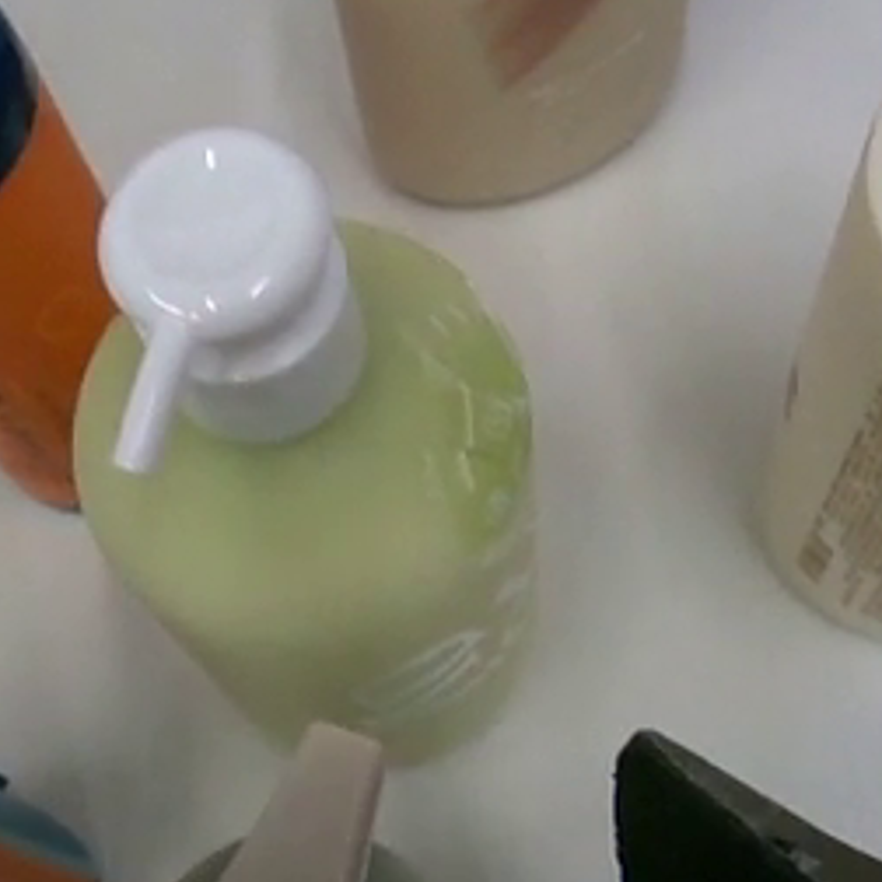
1. Can I get the width of the white cap at (218, 243)? (Unit: cm)
3.0
2. How long is the white cap at (218, 243) in actual size? (Unit: cm)
4.2
3. Tell me the distance from the camera to the white cap at (218, 243). (Unit: cm)
17.0
